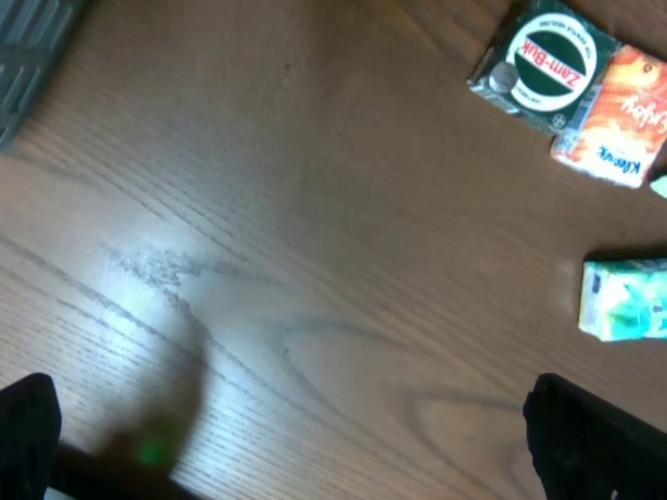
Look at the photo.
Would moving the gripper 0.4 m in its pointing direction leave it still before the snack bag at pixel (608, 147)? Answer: no
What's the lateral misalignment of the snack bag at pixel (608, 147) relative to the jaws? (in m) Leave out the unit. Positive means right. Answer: 0.196
